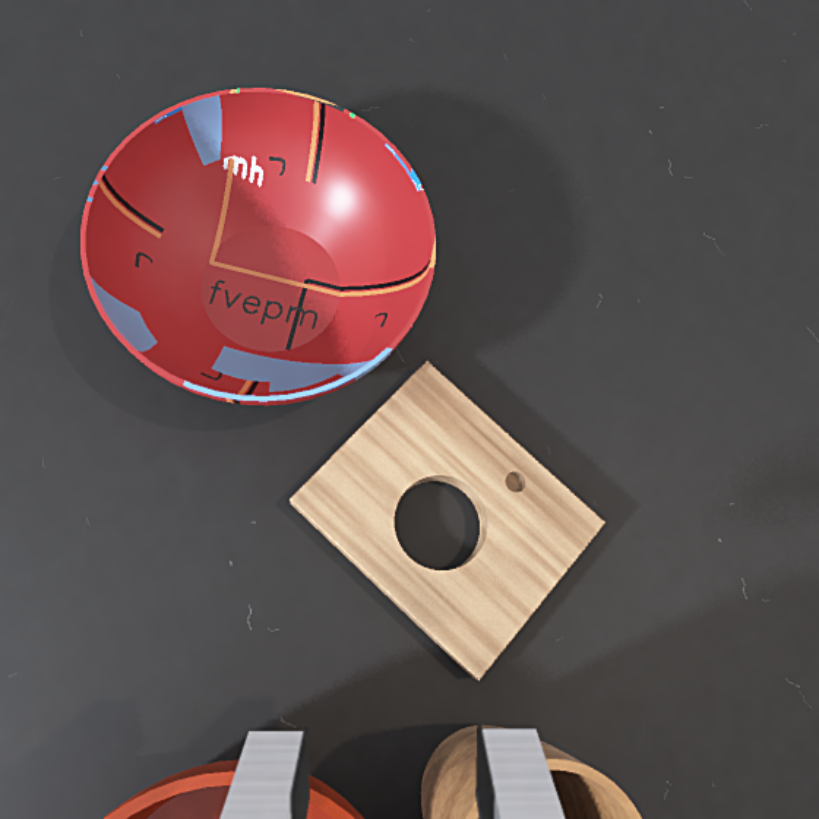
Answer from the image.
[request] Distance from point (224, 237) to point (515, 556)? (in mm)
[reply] 170 mm
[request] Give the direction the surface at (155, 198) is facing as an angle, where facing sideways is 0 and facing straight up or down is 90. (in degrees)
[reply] 38 degrees
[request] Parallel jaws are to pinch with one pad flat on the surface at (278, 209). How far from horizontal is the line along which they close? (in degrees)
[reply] 57 degrees
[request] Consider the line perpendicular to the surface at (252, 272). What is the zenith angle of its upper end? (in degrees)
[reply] 0 degrees
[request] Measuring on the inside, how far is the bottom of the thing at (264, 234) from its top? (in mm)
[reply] 41 mm
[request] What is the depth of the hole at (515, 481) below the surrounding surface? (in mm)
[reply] 4 mm
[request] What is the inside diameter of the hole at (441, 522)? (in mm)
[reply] 35 mm
